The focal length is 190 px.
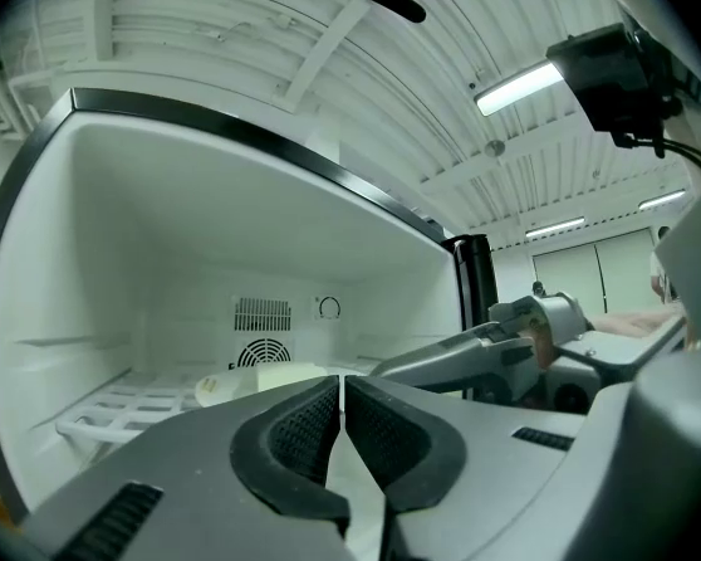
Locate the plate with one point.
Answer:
[260,379]

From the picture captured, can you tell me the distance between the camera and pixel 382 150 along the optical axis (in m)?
2.286

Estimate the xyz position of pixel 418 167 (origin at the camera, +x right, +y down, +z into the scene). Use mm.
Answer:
(1090, -1777, 2676)

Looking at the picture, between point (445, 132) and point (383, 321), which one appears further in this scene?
point (445, 132)

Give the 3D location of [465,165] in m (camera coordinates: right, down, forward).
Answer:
(1.796, -1.790, 2.460)

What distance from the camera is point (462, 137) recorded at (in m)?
2.027

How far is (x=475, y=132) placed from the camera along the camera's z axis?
6.260 feet

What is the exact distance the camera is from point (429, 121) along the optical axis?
1854 mm

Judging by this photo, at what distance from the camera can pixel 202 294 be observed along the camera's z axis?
0.230 m

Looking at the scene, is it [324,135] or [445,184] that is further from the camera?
[445,184]

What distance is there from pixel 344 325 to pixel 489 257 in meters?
0.293

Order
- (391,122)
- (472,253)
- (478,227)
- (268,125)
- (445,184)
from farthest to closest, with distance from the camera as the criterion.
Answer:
(478,227)
(445,184)
(391,122)
(268,125)
(472,253)

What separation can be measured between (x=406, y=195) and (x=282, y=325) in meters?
3.183

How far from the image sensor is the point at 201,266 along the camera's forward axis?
0.233 metres

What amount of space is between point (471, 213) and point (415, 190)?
6.615ft

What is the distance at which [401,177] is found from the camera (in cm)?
257.3

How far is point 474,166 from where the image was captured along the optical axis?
7.781 ft

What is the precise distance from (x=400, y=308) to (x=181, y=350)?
1.129ft

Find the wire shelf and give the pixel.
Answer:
(114, 408)
